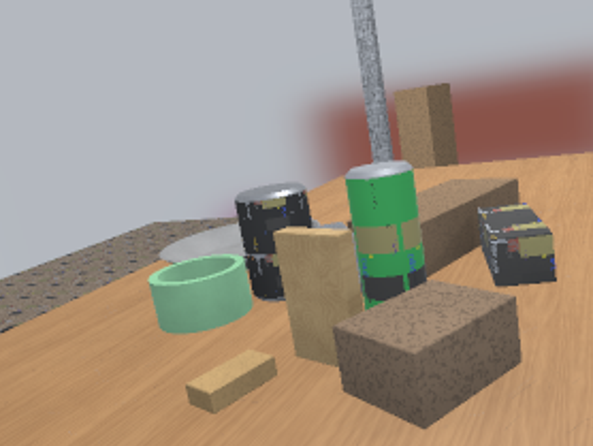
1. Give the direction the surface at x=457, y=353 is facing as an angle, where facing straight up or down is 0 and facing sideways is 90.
90 deg
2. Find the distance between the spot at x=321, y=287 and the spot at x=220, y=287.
16.1 cm
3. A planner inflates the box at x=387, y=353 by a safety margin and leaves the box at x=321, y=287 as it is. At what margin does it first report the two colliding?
1.1 cm
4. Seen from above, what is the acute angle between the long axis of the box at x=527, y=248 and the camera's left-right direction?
78 deg
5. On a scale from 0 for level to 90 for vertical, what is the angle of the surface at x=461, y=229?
90 deg
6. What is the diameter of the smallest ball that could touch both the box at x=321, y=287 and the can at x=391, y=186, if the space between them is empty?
3.6 cm
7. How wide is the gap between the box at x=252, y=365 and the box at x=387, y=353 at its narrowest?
6.2 cm
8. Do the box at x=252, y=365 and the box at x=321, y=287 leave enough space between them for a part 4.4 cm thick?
no
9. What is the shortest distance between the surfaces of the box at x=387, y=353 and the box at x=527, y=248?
11.1 cm
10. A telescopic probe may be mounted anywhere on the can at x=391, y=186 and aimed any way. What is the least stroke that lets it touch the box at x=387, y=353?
1.6 cm
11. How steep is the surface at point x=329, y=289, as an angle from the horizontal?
90 deg
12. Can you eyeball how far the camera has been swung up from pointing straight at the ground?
79 deg
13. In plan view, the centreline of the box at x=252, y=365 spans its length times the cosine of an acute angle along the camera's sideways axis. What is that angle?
45 deg
